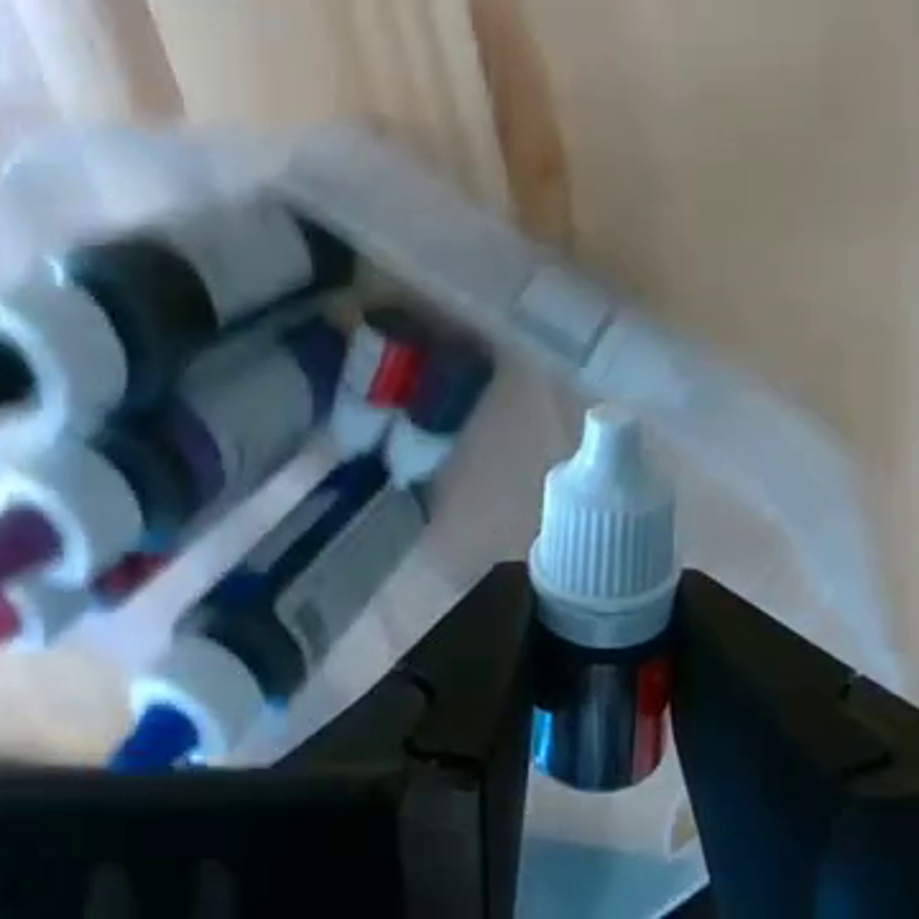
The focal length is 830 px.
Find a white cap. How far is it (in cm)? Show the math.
Pixel: (603, 565)
Edges: (542, 525), (672, 525)
Apparent size = 672 - 542 = 130 px
Physical size ≈ 1.4 cm
Depth = focal length × physical size / apparent size = 830 × 1.4 / 130 = 8.9 cm
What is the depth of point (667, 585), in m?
0.09
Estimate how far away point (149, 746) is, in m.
0.17
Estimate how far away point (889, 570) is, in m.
0.22
